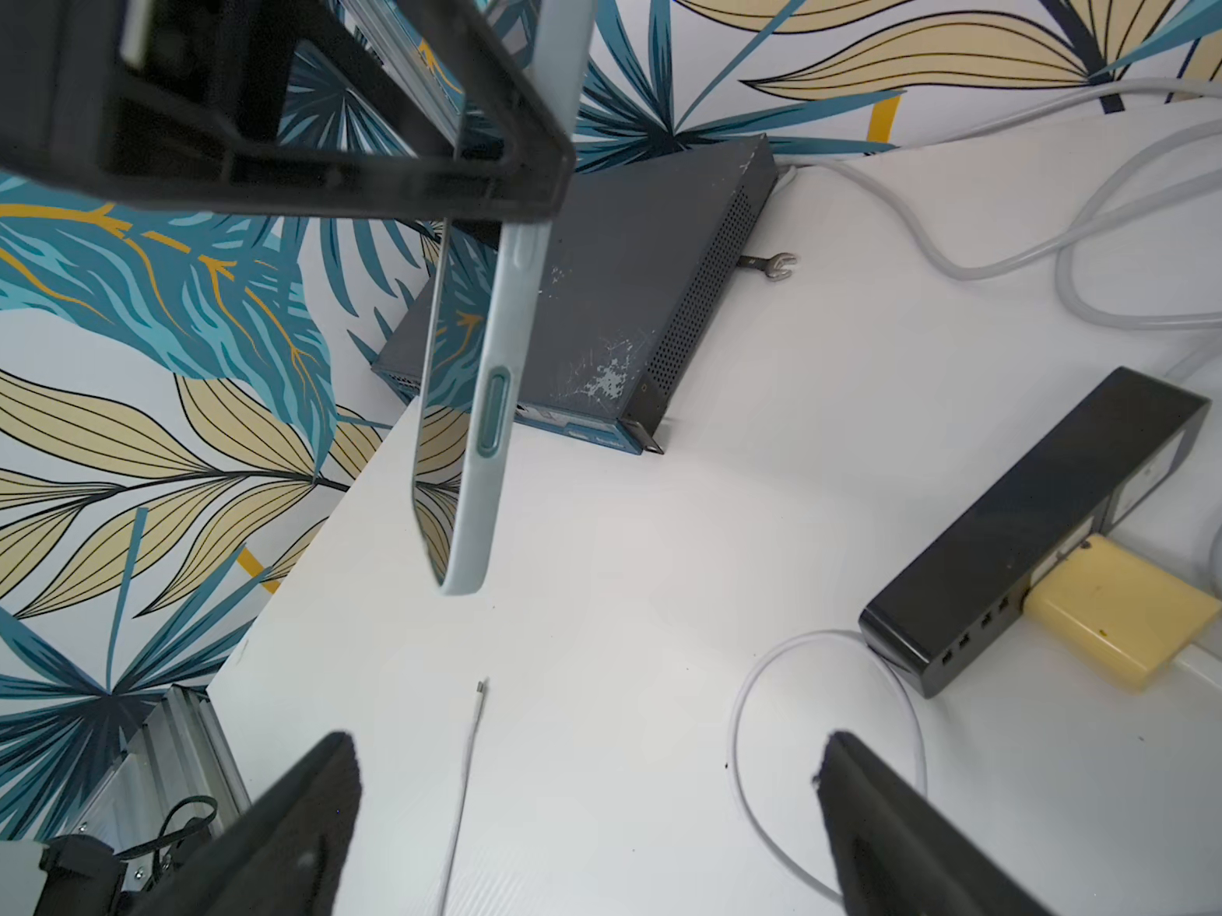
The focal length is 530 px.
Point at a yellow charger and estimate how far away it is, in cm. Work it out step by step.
Pixel: (1114, 605)
Edges: (1083, 655), (1152, 565)
Size in the image = sqrt((1152 - 1083)^2 + (655 - 565)^2) = 113 px
Physical size: about 4.2 cm
Depth = focal length * physical size / size in the image = 530 * 4.2 / 113 = 19.7 cm
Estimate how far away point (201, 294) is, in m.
0.563
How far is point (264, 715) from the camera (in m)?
0.492
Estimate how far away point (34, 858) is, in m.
0.292
